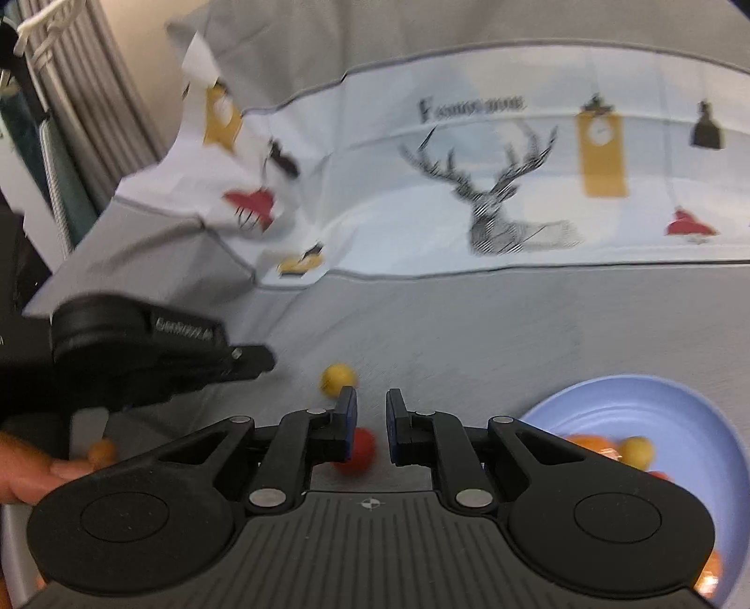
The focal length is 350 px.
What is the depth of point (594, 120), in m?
0.306
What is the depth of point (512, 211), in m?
0.374
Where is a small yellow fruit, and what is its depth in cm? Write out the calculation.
Location: (337, 375)
Endpoints: (321, 389), (352, 369)
Apparent size = √((352 - 321)² + (389 - 369)²) = 37 px
Real size ≈ 2.9 cm
Distance from the camera = focal length × real size / apparent size = 350 × 2.9 / 37 = 27.4 cm
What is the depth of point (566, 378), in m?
0.224
